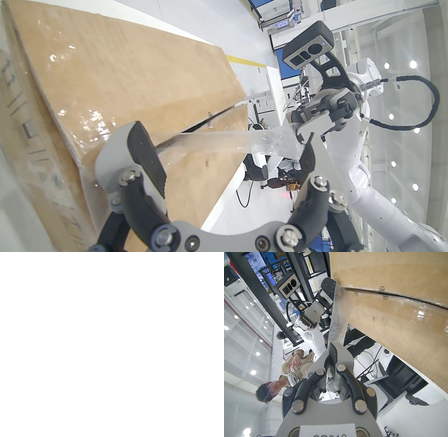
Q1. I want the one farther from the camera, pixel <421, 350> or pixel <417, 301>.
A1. Looking at pixel <421, 350> and pixel <417, 301>, the one further back is pixel <421, 350>.

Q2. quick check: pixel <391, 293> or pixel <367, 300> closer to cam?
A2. Measured from the camera, the closer of pixel <391, 293> and pixel <367, 300> is pixel <391, 293>.

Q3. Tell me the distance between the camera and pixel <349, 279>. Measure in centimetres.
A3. The depth of pixel <349, 279> is 17.0 centimetres.

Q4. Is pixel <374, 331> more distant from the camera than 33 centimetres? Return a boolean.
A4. False

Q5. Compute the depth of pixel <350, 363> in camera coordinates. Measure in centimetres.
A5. The distance from the camera to pixel <350, 363> is 9.0 centimetres.

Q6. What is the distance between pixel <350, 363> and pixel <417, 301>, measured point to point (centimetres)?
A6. The estimated distance from pixel <417, 301> to pixel <350, 363> is 10.6 centimetres.

